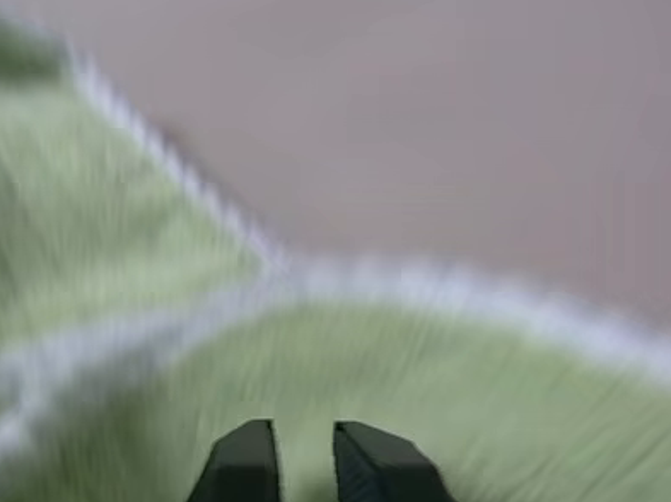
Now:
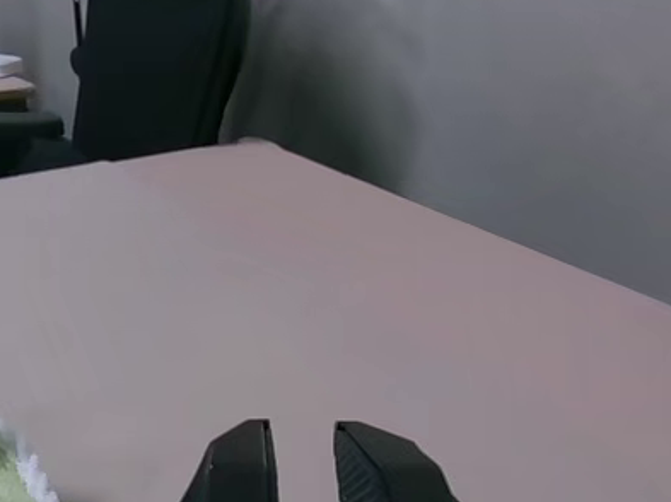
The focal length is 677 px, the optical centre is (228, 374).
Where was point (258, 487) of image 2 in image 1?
on the gripper
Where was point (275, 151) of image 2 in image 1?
out of view
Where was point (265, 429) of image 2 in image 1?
on the gripper
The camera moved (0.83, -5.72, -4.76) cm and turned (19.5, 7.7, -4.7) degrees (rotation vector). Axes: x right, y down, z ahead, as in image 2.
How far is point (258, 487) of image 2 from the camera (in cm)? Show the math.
Match in image 1: it moves with the camera, so can't triangulate
Depth ~ 7.4 cm
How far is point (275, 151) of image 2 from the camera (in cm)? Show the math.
Match in image 1: out of view, so can't triangulate
Depth ~ 84.1 cm
